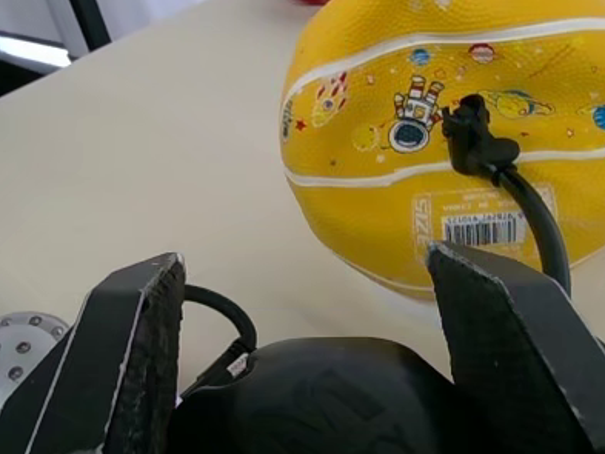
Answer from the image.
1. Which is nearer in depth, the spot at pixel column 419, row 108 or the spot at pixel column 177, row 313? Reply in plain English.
Going with the spot at pixel column 177, row 313.
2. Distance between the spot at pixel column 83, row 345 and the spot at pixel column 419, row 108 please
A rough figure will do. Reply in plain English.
That's roughly 8 in.
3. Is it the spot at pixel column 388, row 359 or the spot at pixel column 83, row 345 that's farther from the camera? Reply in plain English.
The farther one is the spot at pixel column 388, row 359.
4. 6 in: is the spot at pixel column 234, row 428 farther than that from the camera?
No
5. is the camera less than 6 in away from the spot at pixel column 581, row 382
Yes
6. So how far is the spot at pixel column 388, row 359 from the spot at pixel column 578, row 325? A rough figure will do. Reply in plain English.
About 1 in apart.
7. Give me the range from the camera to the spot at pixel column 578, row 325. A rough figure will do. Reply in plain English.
Roughly 3 in from the viewpoint.
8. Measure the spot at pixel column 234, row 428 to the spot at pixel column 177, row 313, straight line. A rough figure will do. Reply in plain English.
It's about 1 in.
